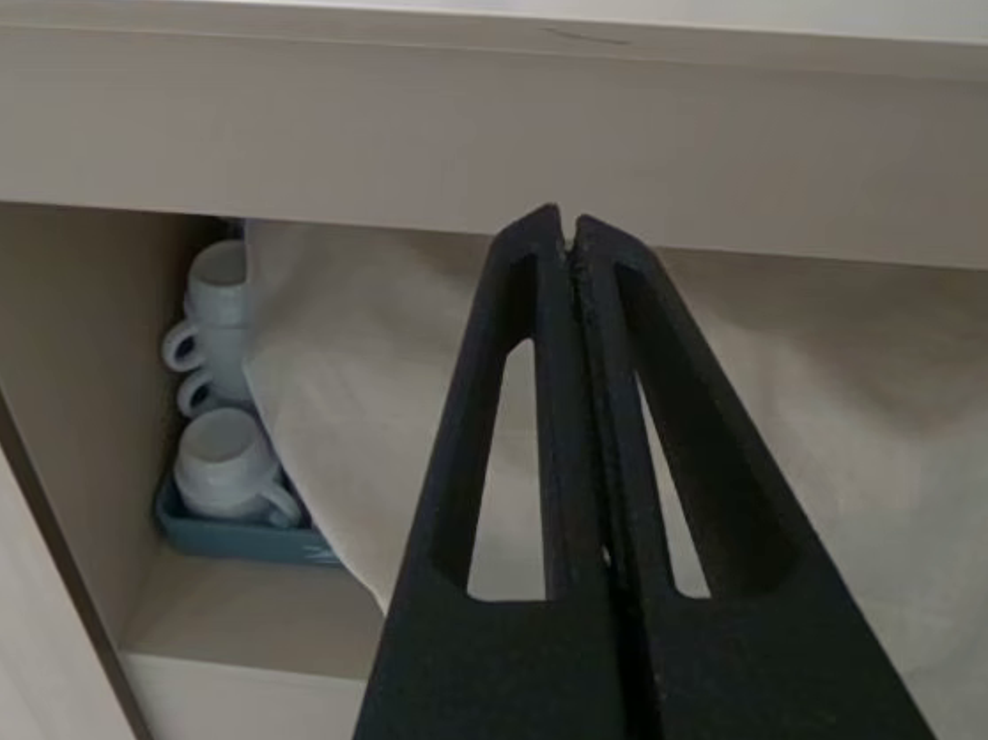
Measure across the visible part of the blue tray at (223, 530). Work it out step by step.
Real size ≈ 12.7 cm
Edges: (154, 508), (327, 565)
Apparent size = sqrt((327 - 154)^2 + (565 - 508)^2) = 182 px
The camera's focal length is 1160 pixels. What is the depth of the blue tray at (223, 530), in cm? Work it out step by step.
Depth = focal length * real size / apparent size = 1160 * 12.7 / 182 = 80.9 cm
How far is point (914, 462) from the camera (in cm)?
66.9
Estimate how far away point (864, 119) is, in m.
0.41
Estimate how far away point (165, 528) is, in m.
0.81
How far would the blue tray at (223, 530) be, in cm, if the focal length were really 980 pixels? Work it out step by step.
Depth = focal length * real size / apparent size = 980 * 12.7 / 182 = 68.4 cm
